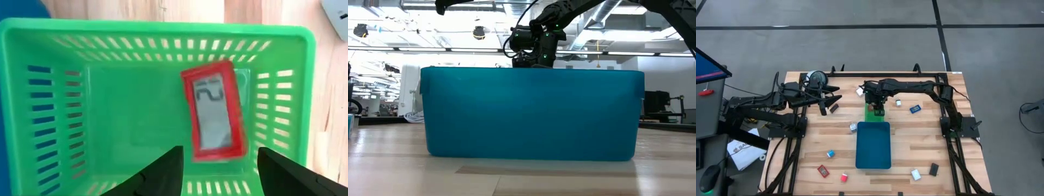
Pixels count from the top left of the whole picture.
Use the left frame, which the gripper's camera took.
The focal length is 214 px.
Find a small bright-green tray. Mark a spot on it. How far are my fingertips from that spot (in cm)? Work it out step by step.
Where the fingertips would meet: at (222, 155), depth ≈ 10.9 cm
Small bright-green tray: at (149, 98), depth ≈ 16.0 cm
Ahead = object depth − fingertip depth = 16.0 − 10.9 = 5.1 cm
Right of the fingertips ≈ -5.0 cm
Down from the fingertips ≈ -3.4 cm
Total distance = √(ahead² + right² + down²) = √(5.1² + (-5.0)² + (-3.4)²) = 7.9 cm
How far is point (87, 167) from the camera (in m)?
0.160
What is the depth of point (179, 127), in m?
0.163
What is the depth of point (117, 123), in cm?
16.1
